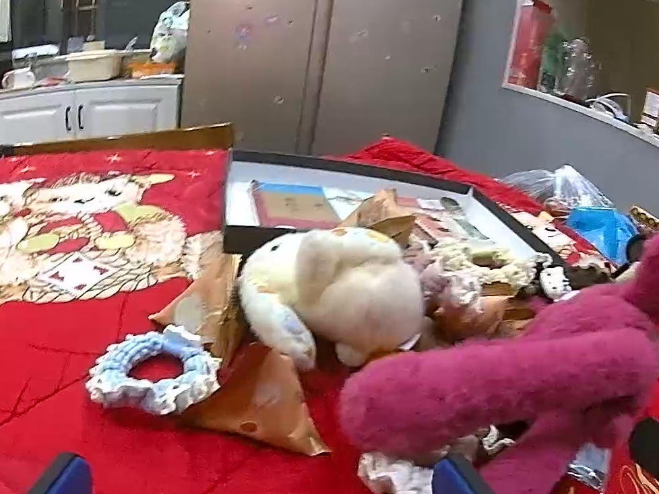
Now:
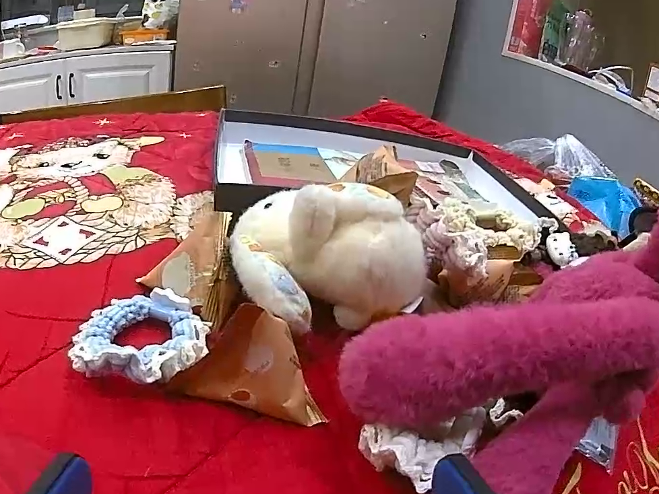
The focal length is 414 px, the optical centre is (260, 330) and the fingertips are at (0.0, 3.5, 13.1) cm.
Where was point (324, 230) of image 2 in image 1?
[327, 273]
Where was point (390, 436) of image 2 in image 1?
[387, 463]
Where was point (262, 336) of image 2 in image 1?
[269, 373]
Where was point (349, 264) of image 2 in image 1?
[350, 305]
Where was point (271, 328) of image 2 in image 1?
[278, 365]
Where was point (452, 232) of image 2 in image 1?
[448, 271]
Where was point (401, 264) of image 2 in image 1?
[398, 304]
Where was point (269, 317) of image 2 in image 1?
[276, 355]
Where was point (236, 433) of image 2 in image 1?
[244, 462]
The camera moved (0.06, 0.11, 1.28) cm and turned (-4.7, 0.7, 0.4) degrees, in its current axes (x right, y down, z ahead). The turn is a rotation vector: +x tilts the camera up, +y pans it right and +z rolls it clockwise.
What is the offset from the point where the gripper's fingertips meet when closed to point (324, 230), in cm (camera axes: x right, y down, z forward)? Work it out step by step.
In image 1: (327, 273)
Lens distortion: small
Without the rotation = (327, 273) rotated by (4.7, -0.7, -0.4) degrees = (322, 238)
Disparity in y = 238 - 230 = 8 px, too small to triangulate
Depth by eye ≈ 17.1 cm
Right of the camera ≈ 2.7 cm
Down from the camera ≈ -4.3 cm
Offset = (right, down, depth) - fingertips = (2.7, -4.3, 17.1) - (0.0, 3.5, 13.1) = (2.7, -7.8, 4.0) cm
If I closed now, would that point be between the fingertips? no
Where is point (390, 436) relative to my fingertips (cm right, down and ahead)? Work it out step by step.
In image 1: (387, 463)
Lens distortion: too large to triangulate
Depth by eye ≈ 12.7 cm
Right of the camera ≈ 4.3 cm
Down from the camera ≈ 3.4 cm
Offset = (right, down, depth) - fingertips = (4.3, 3.4, 12.7) - (0.0, 3.5, 13.1) = (4.3, -0.1, -0.4) cm
If I closed now, would that point be between the fingertips? maybe
